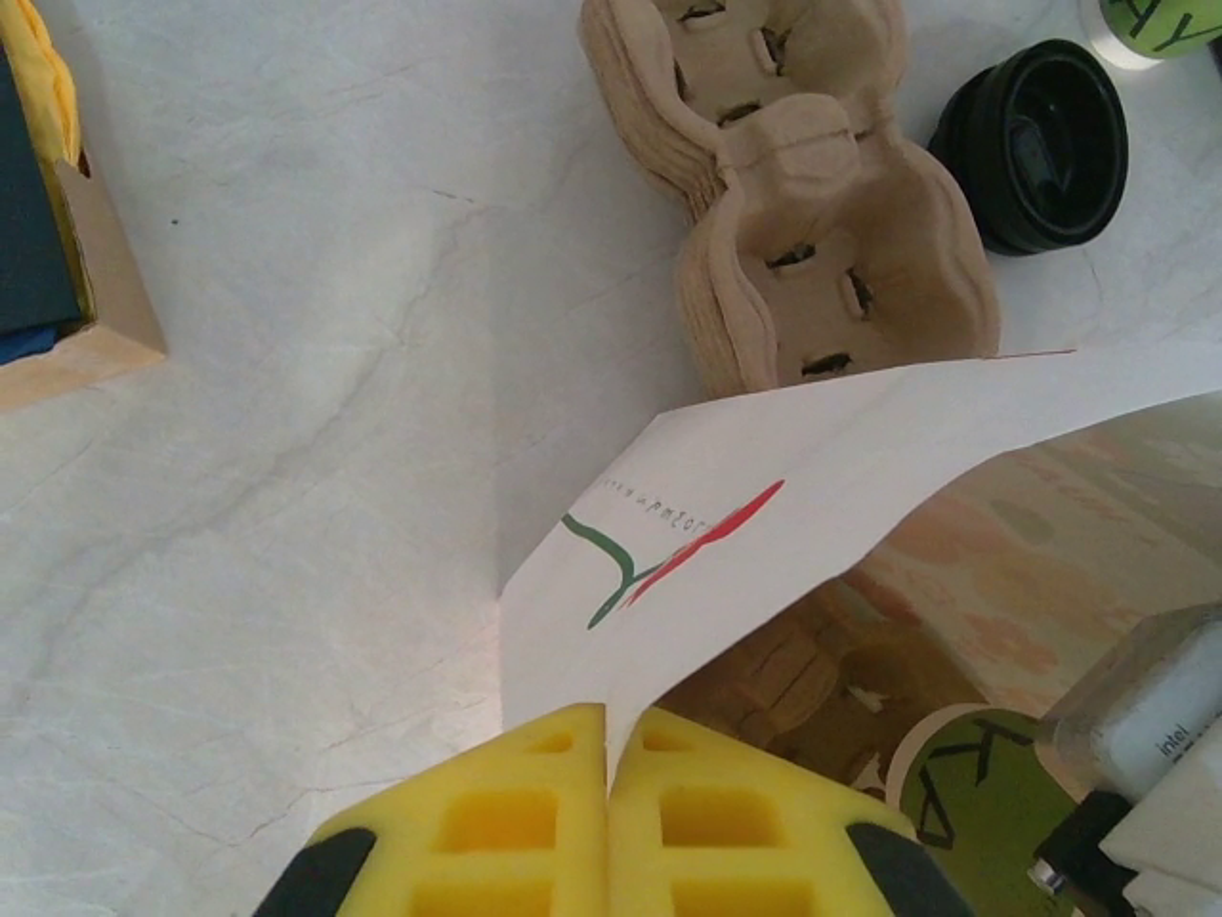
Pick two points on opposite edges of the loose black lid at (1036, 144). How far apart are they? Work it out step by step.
Real size ~ 9.0 cm
Opposite edges: (991, 67), (1092, 238)
Apparent size = sqrt((1092 - 991)**2 + (238 - 67)**2) = 199 px
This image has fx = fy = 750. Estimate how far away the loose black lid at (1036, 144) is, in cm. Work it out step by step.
Depth = focal length * real size / apparent size = 750 * 9.0 / 199 = 33.9 cm
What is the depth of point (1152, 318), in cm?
39.1
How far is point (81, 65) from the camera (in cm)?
30.5
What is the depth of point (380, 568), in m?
0.316
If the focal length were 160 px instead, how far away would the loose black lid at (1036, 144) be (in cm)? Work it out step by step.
Depth = focal length * real size / apparent size = 160 * 9.0 / 199 = 7.2 cm
